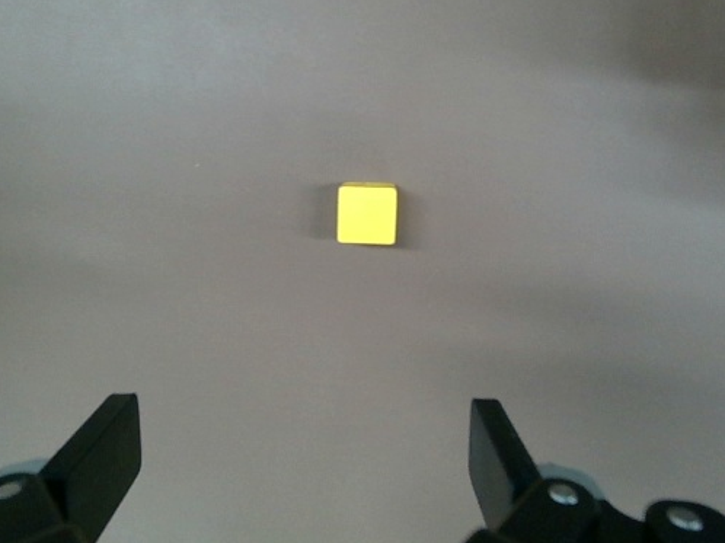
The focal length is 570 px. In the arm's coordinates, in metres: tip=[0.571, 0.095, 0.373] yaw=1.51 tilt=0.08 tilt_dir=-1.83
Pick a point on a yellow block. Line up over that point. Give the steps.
Yellow block: pixel (367, 205)
Going straight down, the gripper lands at: (362, 237)
Offset right in the picture ≈ 0.005 m
Offset up in the picture ≈ 0.028 m
Picture right, in the arm's axes = (cos(yaw), sin(yaw)) = (cos(1.51), sin(1.51)) = (0.061, 0.998)
Picture up, in the arm's axes = (-sin(yaw), cos(yaw)) = (-0.998, 0.061)
Move = offset right × picture right + offset up × picture up = 0.005 × (0.061, 0.998) + 0.028 × (-0.998, 0.061) = (-0.028, 0.007) m
Goal = tip + move = (0.571, 0.095) + (-0.028, 0.007) = (0.543, 0.102) m
Distance to move = √((-0.028)² + 0.007²) = 0.029 m
Already lined up (within 0.02 m)? 0.029 ≥ 0.02, so no
